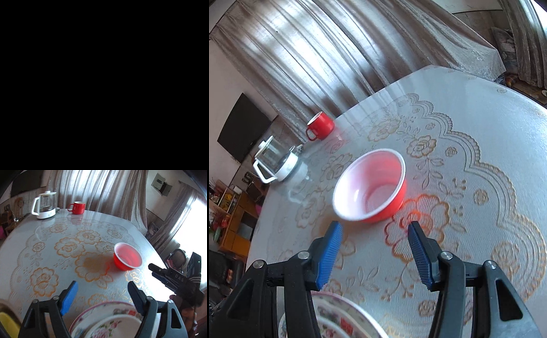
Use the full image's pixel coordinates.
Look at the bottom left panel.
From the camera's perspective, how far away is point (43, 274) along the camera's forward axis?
175 millimetres

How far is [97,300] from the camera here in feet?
0.607

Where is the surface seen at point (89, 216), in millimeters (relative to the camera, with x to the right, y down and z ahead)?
(-92, -311, 492)

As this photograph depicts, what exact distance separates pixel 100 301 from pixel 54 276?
0.138 m

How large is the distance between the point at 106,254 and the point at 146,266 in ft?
0.653

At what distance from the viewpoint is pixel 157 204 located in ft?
4.792

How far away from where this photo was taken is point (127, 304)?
0.161 metres

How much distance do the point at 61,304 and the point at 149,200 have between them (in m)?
2.457

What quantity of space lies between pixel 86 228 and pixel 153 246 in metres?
2.199

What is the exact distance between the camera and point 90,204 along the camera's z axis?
1.291 meters

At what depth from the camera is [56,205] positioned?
43.36 inches

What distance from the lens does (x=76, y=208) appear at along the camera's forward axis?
42.8 cm

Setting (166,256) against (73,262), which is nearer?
(73,262)

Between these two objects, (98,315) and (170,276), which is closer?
(170,276)

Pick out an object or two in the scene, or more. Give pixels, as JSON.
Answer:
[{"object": "glass kettle", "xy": [44, 205]}]

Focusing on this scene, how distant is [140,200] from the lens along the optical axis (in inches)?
45.45

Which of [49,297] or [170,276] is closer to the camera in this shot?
[170,276]

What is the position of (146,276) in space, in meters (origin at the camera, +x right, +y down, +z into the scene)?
(0.188, 0.067, 0.295)
